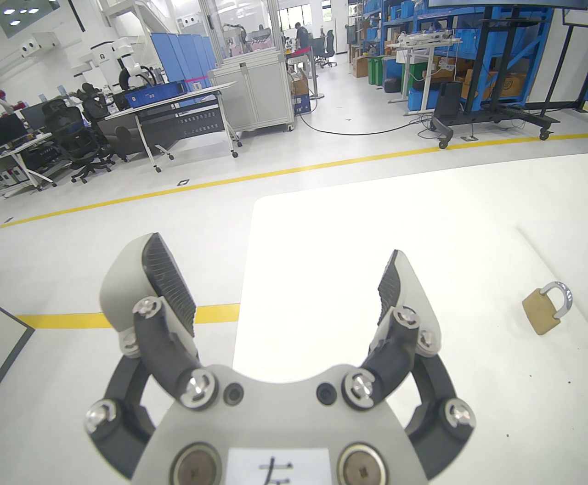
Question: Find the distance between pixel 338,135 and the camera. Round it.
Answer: ~2.4 m

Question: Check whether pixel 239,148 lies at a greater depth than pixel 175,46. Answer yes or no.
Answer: No

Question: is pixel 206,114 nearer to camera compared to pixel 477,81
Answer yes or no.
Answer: No

